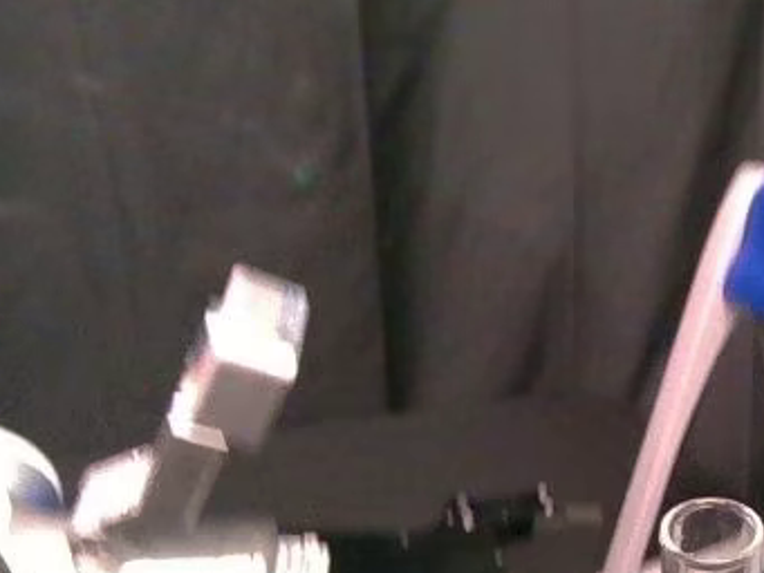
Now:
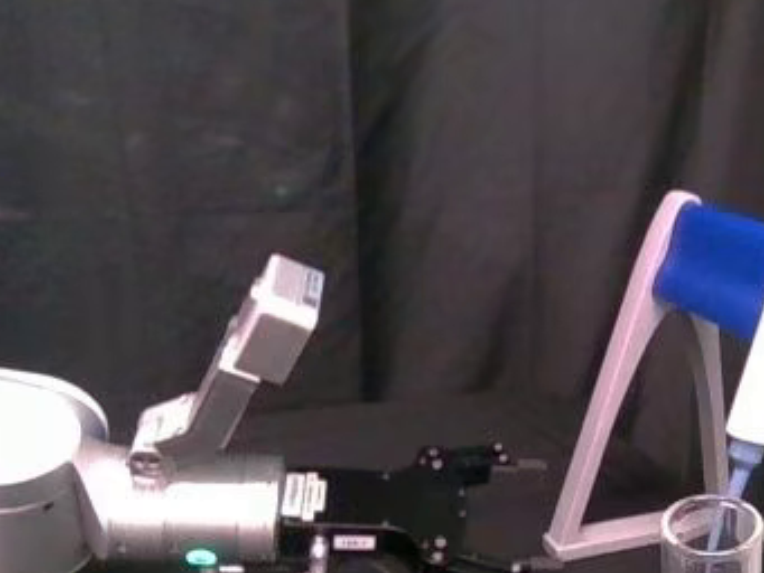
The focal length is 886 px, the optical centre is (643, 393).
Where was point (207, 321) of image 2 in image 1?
hidden
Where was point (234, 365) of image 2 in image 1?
[192, 422]
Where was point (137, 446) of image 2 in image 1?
[78, 527]
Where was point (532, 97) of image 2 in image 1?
[570, 62]
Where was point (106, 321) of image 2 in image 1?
[96, 330]
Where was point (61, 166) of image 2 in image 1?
[35, 155]
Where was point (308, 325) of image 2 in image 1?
[283, 368]
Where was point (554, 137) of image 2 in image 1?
[596, 108]
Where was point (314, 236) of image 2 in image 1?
[328, 226]
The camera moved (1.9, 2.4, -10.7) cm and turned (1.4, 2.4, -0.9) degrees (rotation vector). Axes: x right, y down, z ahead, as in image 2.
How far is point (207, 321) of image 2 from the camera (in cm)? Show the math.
Match in image 1: hidden, so can't triangulate
Depth ≈ 81.2 cm
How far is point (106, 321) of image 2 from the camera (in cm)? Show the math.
Match in image 1: (96, 330)
Lens distortion: small
With the camera's turn undone = (96, 330) rotated by (-1.4, -2.4, 0.9) degrees = (45, 341)
Parallax in x = 45 − 106 = -61 px
Pixels from centre = 45 − 643 = -598 px
Depth = (focal length × move right − pixels from centre × move ahead) ÷ parallax = (886 × 1.9 − (-598) × (-10.7)) ÷ (-61) = (1683.4 − 6398.6) ÷ (-61) = -4715.2 ÷ (-61) = 77.3 cm
